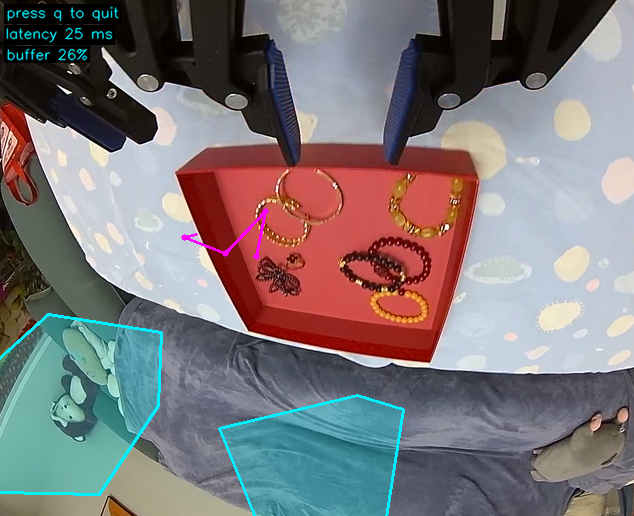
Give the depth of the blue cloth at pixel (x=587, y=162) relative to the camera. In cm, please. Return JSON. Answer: {"estimate_cm": 15.7}
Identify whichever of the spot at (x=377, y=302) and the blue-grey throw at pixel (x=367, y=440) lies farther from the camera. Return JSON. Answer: {"estimate": "blue-grey throw at pixel (x=367, y=440)"}
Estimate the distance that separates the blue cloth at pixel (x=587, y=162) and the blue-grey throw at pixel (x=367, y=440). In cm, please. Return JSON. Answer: {"estimate_cm": 107.4}
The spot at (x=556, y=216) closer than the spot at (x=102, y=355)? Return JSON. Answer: {"estimate": true}
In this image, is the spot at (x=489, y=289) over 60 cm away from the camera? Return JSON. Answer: {"estimate": false}
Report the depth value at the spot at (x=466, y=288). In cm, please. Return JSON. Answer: {"estimate_cm": 29.1}
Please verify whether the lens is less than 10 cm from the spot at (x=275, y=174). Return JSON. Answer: {"estimate": false}
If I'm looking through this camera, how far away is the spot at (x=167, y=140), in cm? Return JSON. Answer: {"estimate_cm": 27.6}
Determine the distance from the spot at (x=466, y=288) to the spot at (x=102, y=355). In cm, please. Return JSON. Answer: {"estimate_cm": 193.9}
